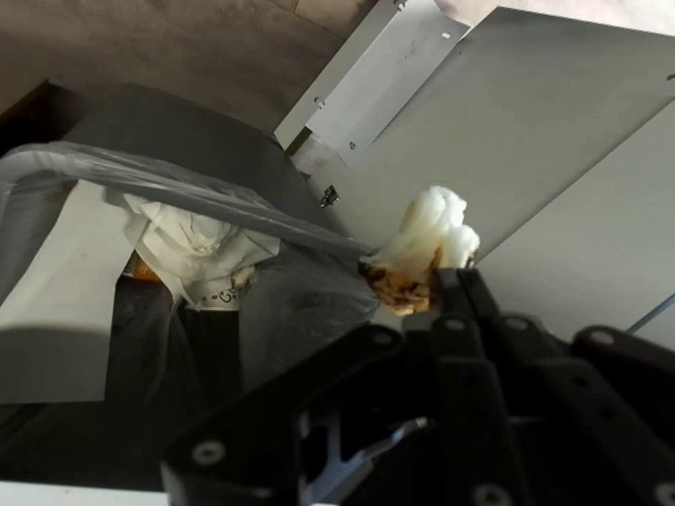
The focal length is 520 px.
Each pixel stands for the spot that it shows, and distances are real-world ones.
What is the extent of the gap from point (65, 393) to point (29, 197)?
0.271 meters

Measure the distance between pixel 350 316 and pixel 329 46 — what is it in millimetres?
596

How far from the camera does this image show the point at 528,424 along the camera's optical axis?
0.094 m

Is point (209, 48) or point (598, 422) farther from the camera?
point (209, 48)

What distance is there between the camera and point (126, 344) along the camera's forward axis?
2.335 ft

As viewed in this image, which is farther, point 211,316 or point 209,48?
point 209,48

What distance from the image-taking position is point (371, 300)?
23.24 inches

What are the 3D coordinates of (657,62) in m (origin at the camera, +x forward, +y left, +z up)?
(0.539, -0.342, 0.205)

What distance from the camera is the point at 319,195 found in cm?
89.0

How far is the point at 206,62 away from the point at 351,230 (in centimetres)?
45.0

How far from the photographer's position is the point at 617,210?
457 millimetres

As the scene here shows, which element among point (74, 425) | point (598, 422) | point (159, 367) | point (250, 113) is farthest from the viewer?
point (250, 113)

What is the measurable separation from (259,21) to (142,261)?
0.495m

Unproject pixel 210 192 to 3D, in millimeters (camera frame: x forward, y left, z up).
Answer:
(505, 123, 59)

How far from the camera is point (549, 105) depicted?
0.614m

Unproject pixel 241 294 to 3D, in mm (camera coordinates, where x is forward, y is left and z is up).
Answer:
(759, 140, -61)

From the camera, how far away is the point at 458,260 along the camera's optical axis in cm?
18.2

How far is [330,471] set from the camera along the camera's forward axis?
4.17 inches

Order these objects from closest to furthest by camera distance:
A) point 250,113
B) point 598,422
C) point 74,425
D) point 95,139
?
point 598,422 < point 95,139 < point 74,425 < point 250,113

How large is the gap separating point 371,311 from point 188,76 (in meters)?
0.615

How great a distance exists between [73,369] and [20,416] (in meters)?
0.073

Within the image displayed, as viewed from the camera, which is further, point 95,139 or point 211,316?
point 211,316

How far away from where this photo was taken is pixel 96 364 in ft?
2.174
